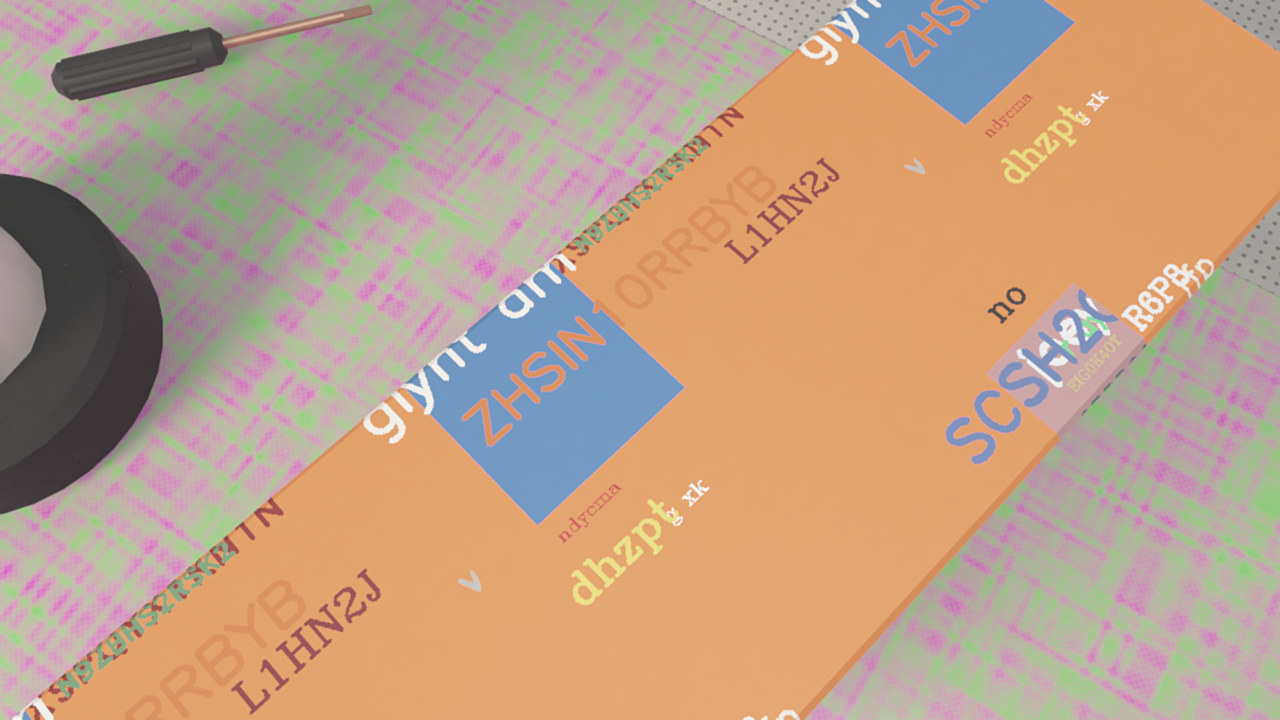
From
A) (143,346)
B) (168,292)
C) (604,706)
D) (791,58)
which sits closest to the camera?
(604,706)

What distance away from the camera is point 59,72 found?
382 mm

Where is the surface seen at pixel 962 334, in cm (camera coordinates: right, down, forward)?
(3.8, -0.3, 12.8)

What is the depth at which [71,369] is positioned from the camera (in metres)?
0.316

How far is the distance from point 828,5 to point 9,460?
1182mm

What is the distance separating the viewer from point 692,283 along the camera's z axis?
0.131 meters

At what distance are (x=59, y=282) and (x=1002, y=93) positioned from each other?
28.8cm

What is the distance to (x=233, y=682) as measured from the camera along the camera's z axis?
114mm

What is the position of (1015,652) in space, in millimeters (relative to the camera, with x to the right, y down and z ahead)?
(109, 85, 317)

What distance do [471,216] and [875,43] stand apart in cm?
24.6

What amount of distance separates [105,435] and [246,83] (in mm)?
140

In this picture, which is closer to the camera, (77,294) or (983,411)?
(983,411)

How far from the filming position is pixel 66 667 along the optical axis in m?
0.318

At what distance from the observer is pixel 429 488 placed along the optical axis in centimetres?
12.2

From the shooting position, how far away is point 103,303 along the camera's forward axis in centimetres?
32.4

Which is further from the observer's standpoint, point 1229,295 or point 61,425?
point 1229,295

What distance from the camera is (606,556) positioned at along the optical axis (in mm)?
119
